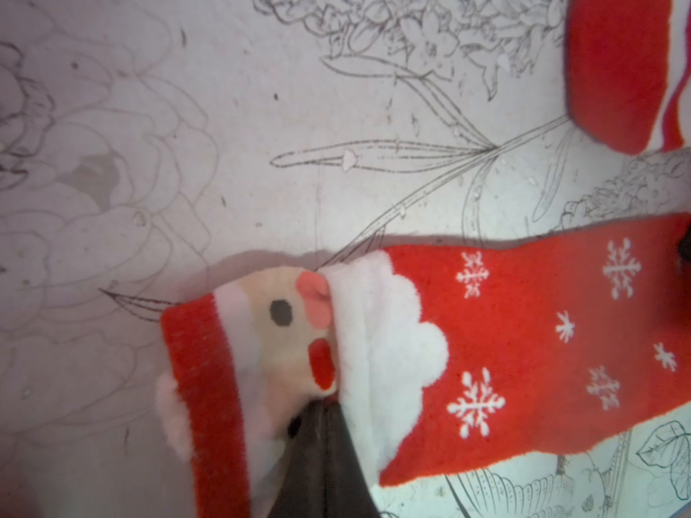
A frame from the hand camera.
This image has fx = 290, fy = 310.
1. For this image, determine the depth of the Santa cuff near 284,341. Answer in a sentence.
The scene depth at the Santa cuff near 284,341 is 3.2 inches.
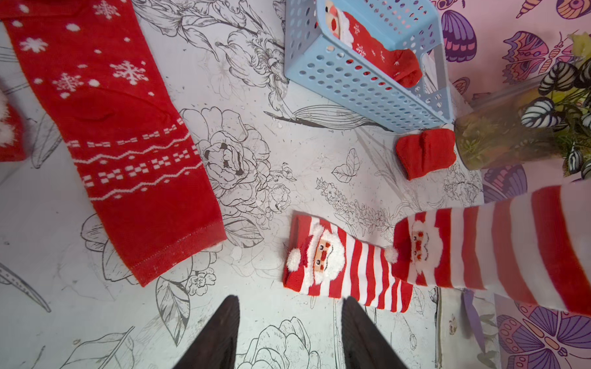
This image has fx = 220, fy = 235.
2. For this image, determine the depth of the snowflake sock near 116,133. Answer in a sentence.
The scene depth at the snowflake sock near 116,133 is 6.6 inches.
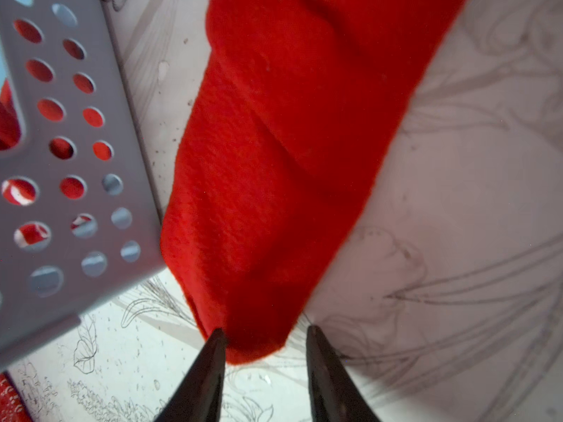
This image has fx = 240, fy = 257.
3. For this image, determine the depth of the spot at pixel 173,64. Answer in a sentence.
The scene depth at the spot at pixel 173,64 is 4.2 inches.
